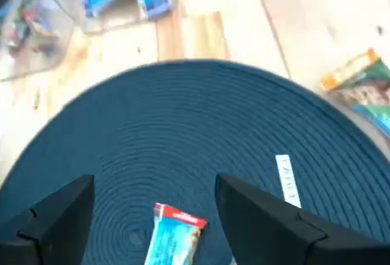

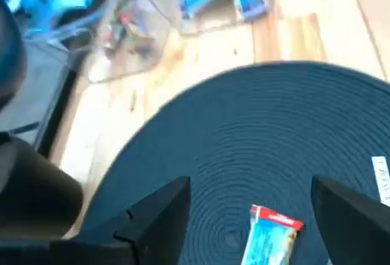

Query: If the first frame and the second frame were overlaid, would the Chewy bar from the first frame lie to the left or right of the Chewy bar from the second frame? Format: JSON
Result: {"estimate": "left"}
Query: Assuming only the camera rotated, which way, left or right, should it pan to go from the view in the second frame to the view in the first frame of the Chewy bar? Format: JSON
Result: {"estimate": "right"}
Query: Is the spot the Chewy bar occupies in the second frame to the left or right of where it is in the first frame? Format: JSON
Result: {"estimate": "right"}
